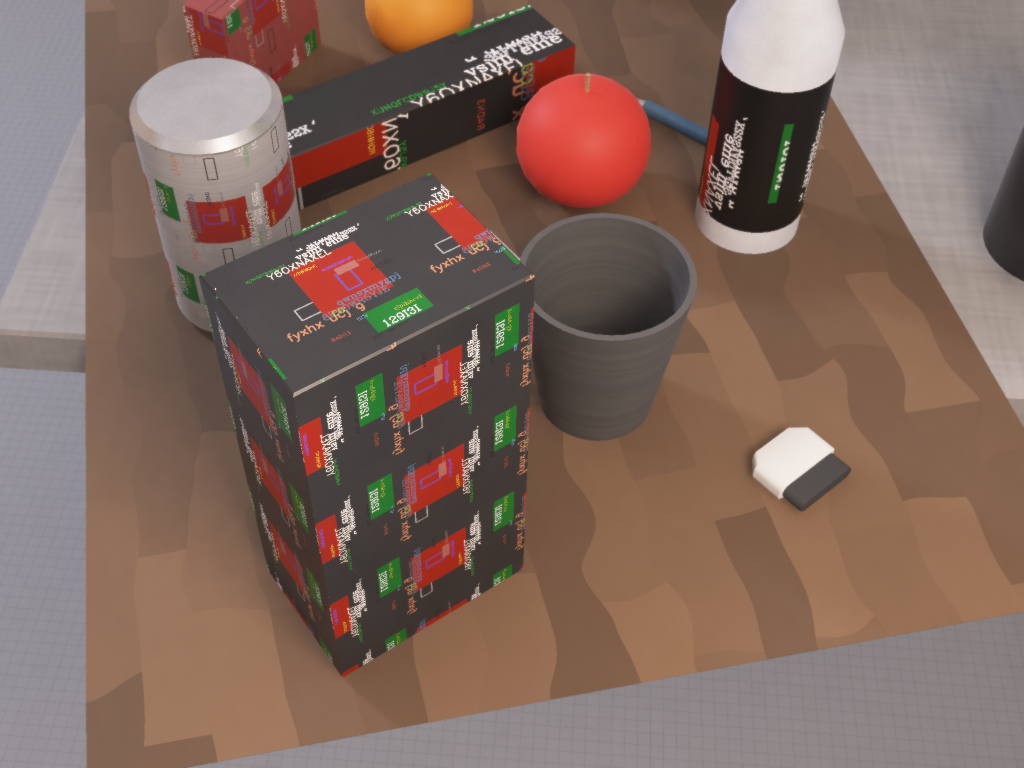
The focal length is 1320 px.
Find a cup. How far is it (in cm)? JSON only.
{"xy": [605, 297], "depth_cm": 61.6}
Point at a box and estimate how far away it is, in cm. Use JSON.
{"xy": [381, 412], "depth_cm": 42.5}
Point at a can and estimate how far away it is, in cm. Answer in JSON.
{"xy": [214, 168], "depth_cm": 56.2}
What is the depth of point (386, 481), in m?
0.454
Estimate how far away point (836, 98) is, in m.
0.777
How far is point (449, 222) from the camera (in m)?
0.442
